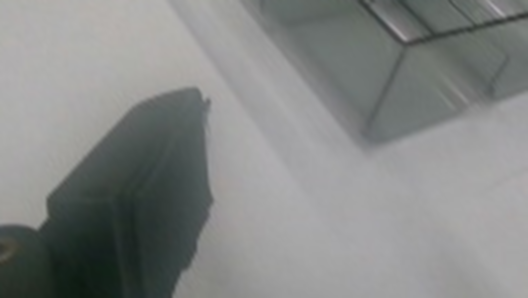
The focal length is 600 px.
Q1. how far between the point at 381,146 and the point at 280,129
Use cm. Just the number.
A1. 3

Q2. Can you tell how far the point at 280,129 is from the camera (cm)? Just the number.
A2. 18

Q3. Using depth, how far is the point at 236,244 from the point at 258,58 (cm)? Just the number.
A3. 7

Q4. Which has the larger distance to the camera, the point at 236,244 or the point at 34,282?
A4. point at 236,244

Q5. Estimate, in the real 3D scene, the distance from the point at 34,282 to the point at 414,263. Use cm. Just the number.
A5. 12

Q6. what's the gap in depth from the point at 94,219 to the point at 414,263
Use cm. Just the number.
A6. 9

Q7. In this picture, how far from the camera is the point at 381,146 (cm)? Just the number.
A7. 19

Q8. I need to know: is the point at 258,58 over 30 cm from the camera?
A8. no

